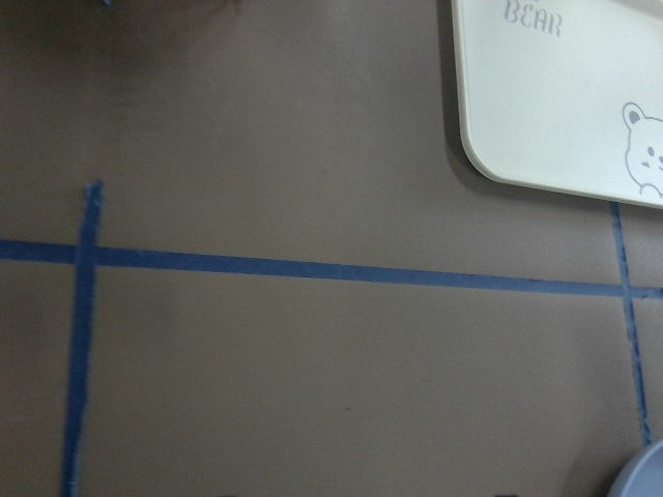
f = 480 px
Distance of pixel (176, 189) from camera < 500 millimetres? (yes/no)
Yes.
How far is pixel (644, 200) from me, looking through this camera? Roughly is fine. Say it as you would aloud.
Four hundred seven millimetres.
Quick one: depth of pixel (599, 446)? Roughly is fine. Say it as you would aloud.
Three hundred fifty-five millimetres.
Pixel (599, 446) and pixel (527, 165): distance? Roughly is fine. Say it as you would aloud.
Two hundred sixteen millimetres.
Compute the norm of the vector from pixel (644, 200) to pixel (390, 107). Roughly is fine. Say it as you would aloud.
Two hundred forty-one millimetres.
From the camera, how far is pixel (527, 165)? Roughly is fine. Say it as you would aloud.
Three hundred sixty-seven millimetres.
